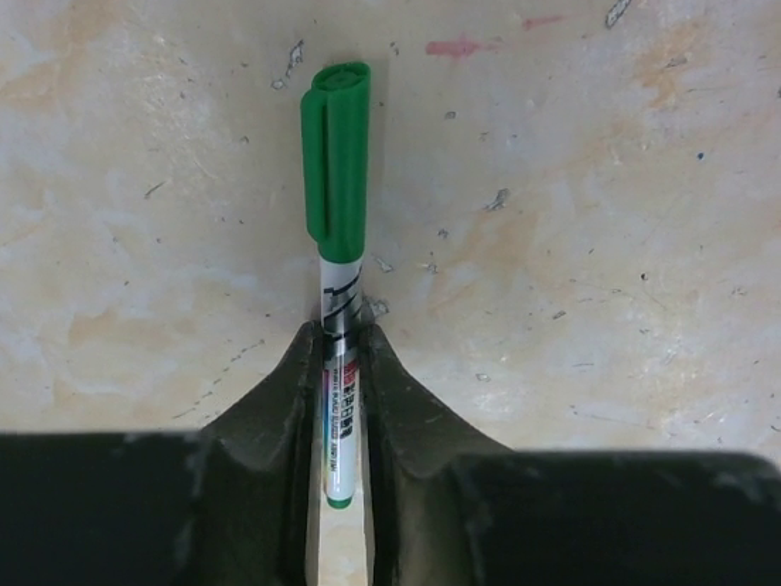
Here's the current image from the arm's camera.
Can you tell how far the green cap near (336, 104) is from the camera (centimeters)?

10.6 centimeters.

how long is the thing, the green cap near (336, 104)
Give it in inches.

1.7 inches.

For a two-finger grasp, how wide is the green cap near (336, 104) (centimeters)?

1.3 centimeters.

